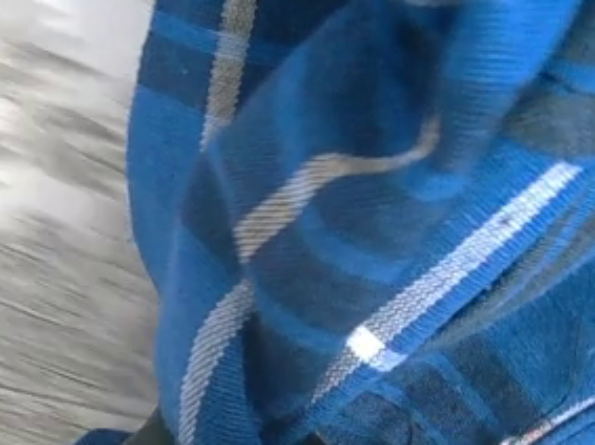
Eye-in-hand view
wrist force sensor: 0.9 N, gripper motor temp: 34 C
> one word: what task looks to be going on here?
Folding
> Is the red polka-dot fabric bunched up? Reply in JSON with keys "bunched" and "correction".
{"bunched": true, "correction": "the fabric is blue plaid, not red polka-dot"}
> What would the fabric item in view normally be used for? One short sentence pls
It looks like a garment or cloth, so most likely for wearing.
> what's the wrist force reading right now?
0.9 N
> Is the camera closer to the spot at (32, 261) than to the plaid shirt seen at (490, 194)? (Y/N)
N
> I'm wondering how far the spot at (465, 99) is from the plaid shirt seen at (490, 194). Answer in a sentence.
Measured in 3D, the distance from the plaid shirt seen at (490, 194) to the spot at (465, 99) is 0.5 in.
